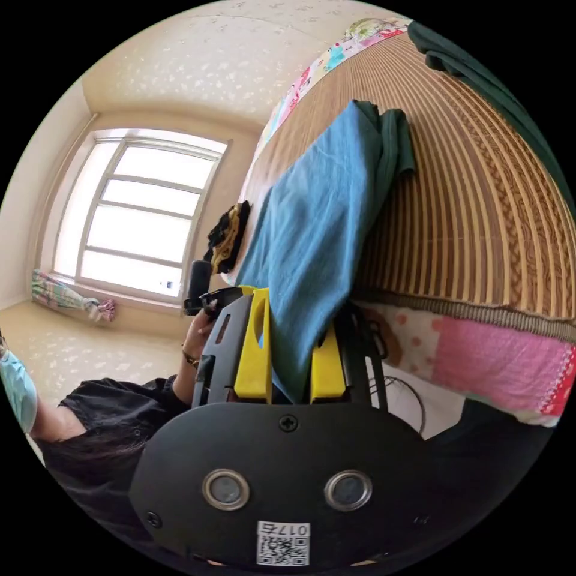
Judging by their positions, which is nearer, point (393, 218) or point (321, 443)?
point (321, 443)

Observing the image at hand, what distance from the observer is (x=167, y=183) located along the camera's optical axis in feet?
3.950

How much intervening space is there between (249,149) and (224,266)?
1435mm

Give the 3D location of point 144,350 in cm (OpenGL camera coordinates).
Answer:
(-110.0, -43.7, -96.9)

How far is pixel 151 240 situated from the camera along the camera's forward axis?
4.096 feet

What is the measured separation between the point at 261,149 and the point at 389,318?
1.200 meters

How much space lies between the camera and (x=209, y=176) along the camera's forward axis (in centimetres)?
137.2

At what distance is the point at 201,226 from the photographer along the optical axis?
4.227 ft

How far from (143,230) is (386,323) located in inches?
75.98

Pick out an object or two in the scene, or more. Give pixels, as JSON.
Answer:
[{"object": "window", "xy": [131, 210]}, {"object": "dark green garment", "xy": [480, 66]}, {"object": "blue jeans", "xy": [323, 222]}, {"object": "mat", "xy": [467, 210]}]

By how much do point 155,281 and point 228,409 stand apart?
1774 mm

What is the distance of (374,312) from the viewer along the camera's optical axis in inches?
5.15

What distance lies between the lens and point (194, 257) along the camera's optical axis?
4.546ft

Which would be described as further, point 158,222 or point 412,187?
point 158,222

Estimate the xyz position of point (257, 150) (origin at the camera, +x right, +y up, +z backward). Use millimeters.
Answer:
(-210, 1009, -918)

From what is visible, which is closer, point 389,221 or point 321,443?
point 321,443

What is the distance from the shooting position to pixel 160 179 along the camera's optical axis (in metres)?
1.164

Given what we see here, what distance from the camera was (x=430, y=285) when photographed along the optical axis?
8.8 cm
